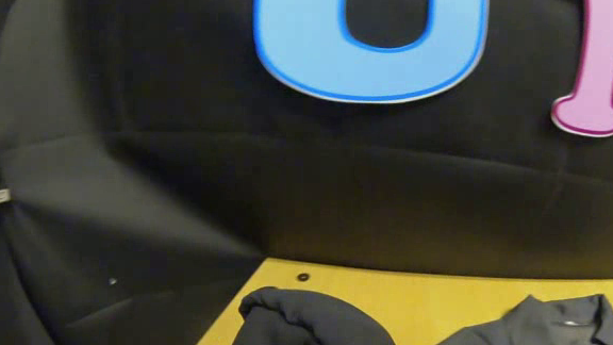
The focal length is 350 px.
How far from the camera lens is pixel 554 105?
35.2cm

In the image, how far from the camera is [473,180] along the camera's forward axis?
1.412 feet

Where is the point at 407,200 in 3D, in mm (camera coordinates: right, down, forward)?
(142, 44, 466)

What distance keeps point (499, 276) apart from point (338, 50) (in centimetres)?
48.5

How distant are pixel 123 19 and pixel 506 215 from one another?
681 millimetres

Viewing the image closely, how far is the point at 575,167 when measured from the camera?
37.2cm

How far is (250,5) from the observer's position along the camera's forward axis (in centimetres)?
39.4

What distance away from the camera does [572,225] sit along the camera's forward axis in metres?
0.404

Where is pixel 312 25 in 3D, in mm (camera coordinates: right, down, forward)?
(-1, -207, 386)

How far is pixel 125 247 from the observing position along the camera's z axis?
0.531m

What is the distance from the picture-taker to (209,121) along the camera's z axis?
47.2 centimetres

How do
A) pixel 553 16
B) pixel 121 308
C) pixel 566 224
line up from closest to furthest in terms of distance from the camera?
pixel 553 16 → pixel 566 224 → pixel 121 308

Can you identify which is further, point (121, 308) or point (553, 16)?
point (121, 308)

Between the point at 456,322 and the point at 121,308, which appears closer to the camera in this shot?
the point at 456,322

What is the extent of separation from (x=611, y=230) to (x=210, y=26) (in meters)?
0.712

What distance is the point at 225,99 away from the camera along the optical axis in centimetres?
45.4

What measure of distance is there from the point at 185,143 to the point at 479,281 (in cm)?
55.6

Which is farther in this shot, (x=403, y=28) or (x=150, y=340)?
(x=150, y=340)

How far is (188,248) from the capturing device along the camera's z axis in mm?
578

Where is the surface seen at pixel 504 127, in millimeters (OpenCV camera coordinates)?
(253, -76, 388)

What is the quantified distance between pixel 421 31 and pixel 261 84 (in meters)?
0.215

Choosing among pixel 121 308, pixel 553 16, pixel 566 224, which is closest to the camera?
pixel 553 16

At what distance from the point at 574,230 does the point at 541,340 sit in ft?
0.685
